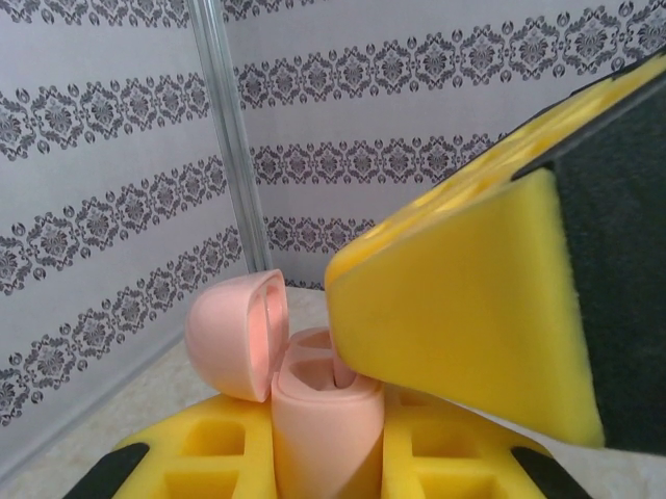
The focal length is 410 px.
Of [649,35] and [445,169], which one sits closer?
[649,35]

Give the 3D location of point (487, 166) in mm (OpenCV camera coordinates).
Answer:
(28, -15, 72)

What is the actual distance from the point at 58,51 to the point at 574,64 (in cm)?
60.8

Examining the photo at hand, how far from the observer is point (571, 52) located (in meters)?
0.48

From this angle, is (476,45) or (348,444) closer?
(348,444)

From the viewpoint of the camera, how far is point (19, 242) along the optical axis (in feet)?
1.48

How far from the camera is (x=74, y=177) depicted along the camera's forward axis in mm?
499

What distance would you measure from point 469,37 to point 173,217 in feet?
1.62

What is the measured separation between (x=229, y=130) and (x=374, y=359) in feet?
2.31

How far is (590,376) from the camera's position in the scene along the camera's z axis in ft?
0.16

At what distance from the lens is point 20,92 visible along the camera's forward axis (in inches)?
17.35

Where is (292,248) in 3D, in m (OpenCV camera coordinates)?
(-0.063, -0.008, 0.788)

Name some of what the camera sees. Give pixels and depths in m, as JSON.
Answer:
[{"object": "pink earbud stem", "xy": [343, 372], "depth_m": 0.073}, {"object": "pink charging case", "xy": [328, 426], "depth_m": 0.064}]

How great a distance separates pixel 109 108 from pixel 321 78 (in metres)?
0.30

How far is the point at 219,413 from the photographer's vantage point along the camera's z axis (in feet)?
0.23

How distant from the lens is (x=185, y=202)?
66.3 cm

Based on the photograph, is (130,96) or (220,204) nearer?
(130,96)

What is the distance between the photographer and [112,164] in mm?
544
